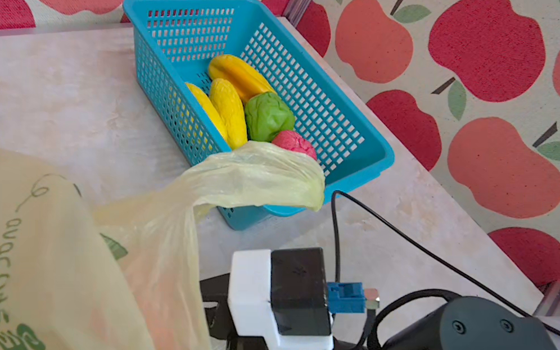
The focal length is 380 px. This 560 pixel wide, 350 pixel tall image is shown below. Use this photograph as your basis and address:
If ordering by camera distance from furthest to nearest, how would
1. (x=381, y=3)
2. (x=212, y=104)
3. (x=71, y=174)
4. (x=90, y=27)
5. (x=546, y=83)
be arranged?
(x=381, y=3), (x=546, y=83), (x=90, y=27), (x=212, y=104), (x=71, y=174)

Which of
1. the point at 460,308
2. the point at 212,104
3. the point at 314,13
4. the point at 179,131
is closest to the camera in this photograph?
the point at 460,308

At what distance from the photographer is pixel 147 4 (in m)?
0.492

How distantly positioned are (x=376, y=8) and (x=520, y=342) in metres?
0.750

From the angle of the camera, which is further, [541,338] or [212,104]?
[212,104]

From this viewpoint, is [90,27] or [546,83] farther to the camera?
[546,83]

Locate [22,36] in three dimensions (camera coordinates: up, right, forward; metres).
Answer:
(0.187, -0.365, 0.476)

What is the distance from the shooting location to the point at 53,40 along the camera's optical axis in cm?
50.4

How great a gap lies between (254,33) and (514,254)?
60.5 cm

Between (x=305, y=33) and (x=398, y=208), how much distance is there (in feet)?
1.636

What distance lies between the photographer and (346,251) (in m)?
0.554

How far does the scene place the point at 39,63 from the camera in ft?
1.524

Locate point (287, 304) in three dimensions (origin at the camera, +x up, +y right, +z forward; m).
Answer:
(-0.057, 0.002, 0.180)

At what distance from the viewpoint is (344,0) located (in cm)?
89.1

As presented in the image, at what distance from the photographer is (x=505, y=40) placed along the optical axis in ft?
2.413

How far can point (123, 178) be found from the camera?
430 mm

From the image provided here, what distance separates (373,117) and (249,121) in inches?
13.55

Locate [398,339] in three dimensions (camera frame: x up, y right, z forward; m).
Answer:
(-0.089, 0.064, 0.234)

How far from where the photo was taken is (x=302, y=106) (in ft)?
2.021

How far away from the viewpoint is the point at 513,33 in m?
0.727

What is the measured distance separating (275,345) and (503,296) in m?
0.592

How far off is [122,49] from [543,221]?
29.91 inches

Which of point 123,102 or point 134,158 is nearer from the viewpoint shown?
point 134,158
